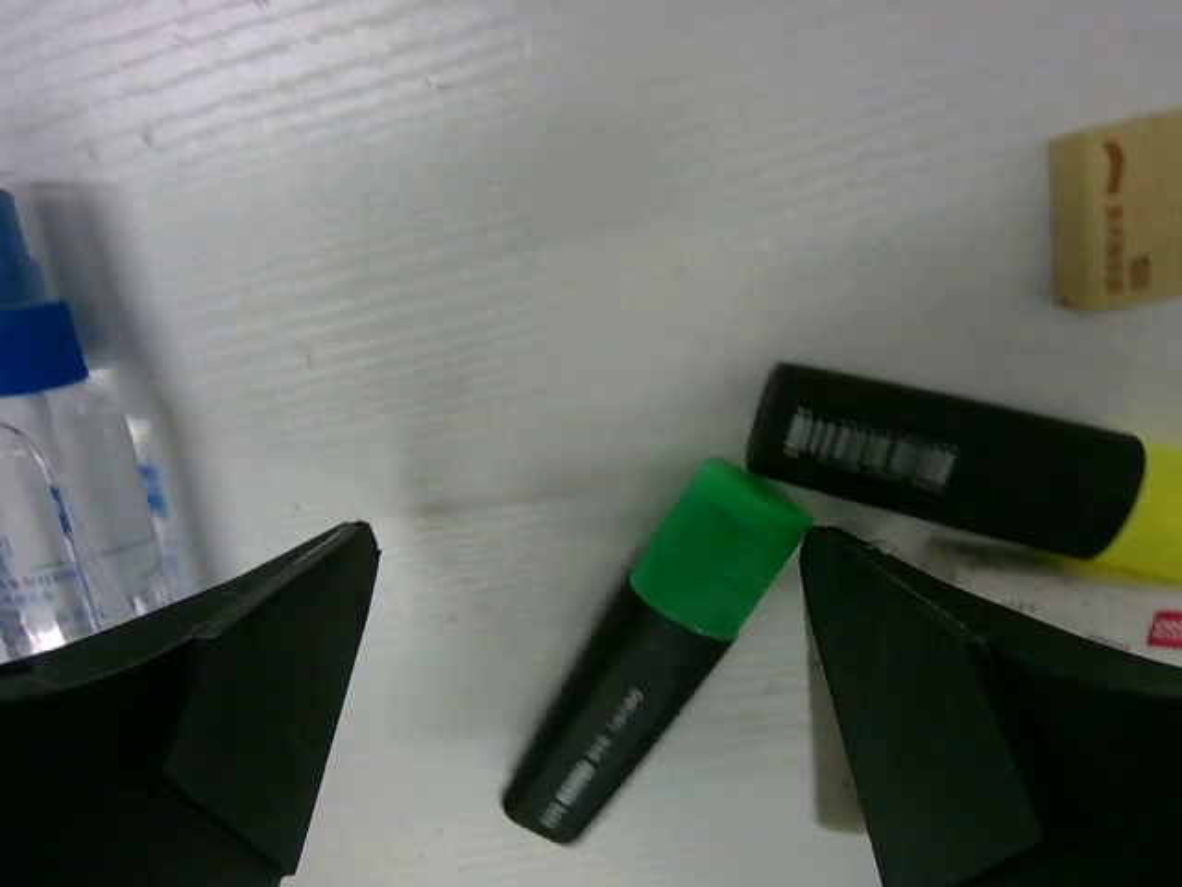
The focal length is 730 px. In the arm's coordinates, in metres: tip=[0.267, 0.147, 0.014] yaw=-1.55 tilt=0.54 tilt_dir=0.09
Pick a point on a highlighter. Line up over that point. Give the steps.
Highlighter: pixel (1040, 481)
Going straight down, the gripper lands at: (588, 515)
Gap right in the picture: about 0.088 m
Gap up in the picture: about 0.014 m
Picture right, in the arm's axes = (cos(yaw), sin(yaw)) = (cos(-1.55), sin(-1.55)) = (0.021, -1.000)
Picture up, in the arm's axes = (-sin(yaw), cos(yaw)) = (1.000, 0.021)
Move = gap right * picture right + gap up * picture up = 0.088 * (0.021, -1.000) + 0.014 * (1.000, 0.021) = (0.016, -0.088) m
New position = tip + move = (0.267, 0.147) + (0.016, -0.088) = (0.283, 0.059) m
Distance to move = sqrt(0.016^2 + (-0.088)^2) = 0.089 m
Lined up already (within 0.02 m)? 0.089 >= 0.02, so no
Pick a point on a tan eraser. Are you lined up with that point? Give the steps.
Tan eraser: pixel (1114, 174)
Going straight down, the gripper lands at: (588, 515)
Gap right in the picture: about 0.092 m
Gap up in the picture: about 0.069 m
Picture right, in the arm's axes = (cos(yaw), sin(yaw)) = (cos(-1.55), sin(-1.55)) = (0.021, -1.000)
Picture up, in the arm's axes = (-sin(yaw), cos(yaw)) = (1.000, 0.021)
Move = gap right * picture right + gap up * picture up = 0.092 * (0.021, -1.000) + 0.069 * (1.000, 0.021) = (0.071, -0.091) m
New position = tip + move = (0.267, 0.147) + (0.071, -0.091) = (0.338, 0.056) m
Distance to move = sqrt(0.071^2 + (-0.091)^2) = 0.115 m
Lined up (within 0.02 m)? 0.115 >= 0.02, so no
